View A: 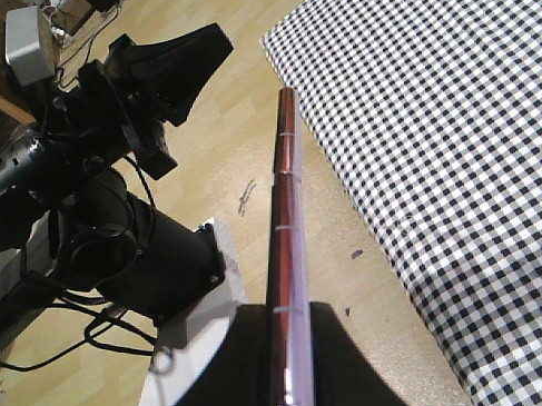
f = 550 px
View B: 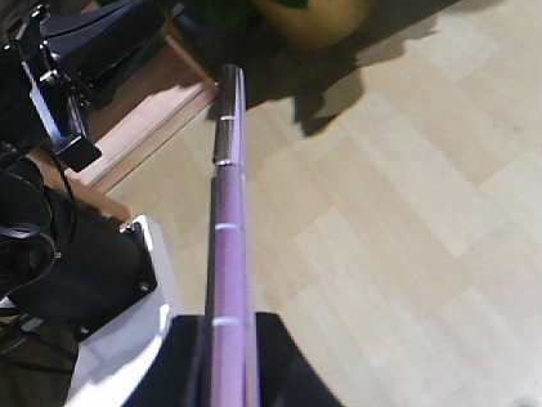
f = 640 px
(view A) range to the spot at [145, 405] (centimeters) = 55.9
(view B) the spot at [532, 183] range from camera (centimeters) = 129.4
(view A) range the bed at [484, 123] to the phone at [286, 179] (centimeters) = 71.3
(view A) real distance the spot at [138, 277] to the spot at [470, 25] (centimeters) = 69.6
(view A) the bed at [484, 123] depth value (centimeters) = 78.5
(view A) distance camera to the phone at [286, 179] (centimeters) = 14.9
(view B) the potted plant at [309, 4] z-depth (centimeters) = 159.4
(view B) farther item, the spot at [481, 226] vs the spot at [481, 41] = spot at [481, 41]
